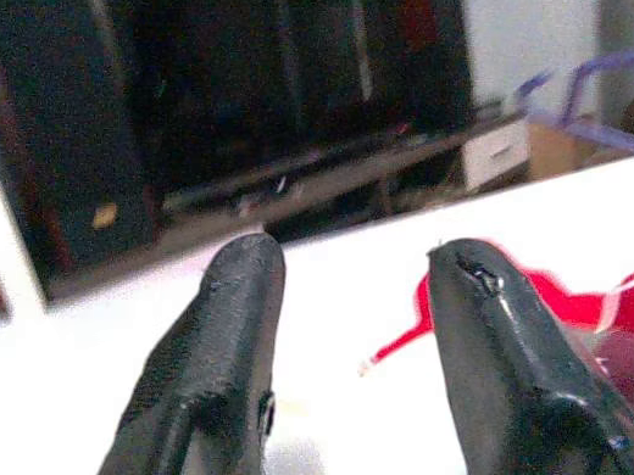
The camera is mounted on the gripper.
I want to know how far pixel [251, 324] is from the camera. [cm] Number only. 7
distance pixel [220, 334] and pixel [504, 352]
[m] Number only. 0.04
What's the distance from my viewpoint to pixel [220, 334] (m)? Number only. 0.07
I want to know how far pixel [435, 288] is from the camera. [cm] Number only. 9
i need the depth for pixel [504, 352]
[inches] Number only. 3
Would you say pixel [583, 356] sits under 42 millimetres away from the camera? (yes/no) No
